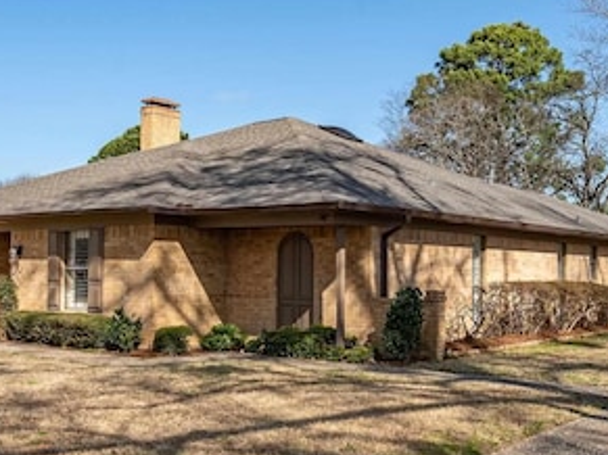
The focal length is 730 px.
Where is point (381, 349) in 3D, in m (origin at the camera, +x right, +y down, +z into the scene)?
(1.27, 2.00, 11.72)

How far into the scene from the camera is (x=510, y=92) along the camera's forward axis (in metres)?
36.9

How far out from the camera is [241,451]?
5.80 meters

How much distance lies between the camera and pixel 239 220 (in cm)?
1300

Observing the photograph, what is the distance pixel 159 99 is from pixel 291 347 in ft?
36.7

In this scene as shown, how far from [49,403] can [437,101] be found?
30.2 meters

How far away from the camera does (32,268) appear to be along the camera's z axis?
50.7 feet

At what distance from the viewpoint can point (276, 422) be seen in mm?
6828

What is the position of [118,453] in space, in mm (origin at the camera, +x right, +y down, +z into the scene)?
(-1468, 1800, 5746)

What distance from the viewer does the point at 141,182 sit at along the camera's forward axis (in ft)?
48.9

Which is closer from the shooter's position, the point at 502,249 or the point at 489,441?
the point at 489,441

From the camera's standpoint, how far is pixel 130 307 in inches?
519

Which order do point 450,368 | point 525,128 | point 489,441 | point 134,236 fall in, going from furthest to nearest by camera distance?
point 525,128, point 134,236, point 450,368, point 489,441

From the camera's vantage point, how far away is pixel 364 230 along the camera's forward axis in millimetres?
12582

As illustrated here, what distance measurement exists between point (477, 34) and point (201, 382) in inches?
1309

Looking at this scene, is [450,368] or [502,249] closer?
[450,368]

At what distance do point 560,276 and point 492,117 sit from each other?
1812 centimetres

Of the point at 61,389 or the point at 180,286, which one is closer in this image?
the point at 61,389

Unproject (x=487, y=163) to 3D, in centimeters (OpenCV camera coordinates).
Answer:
(900, -308, 3531)

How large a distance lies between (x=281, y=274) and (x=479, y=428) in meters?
7.32

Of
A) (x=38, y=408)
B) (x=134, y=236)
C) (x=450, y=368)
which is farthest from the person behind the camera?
(x=134, y=236)

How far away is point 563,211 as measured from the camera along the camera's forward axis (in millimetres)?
21430

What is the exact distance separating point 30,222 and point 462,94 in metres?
24.4
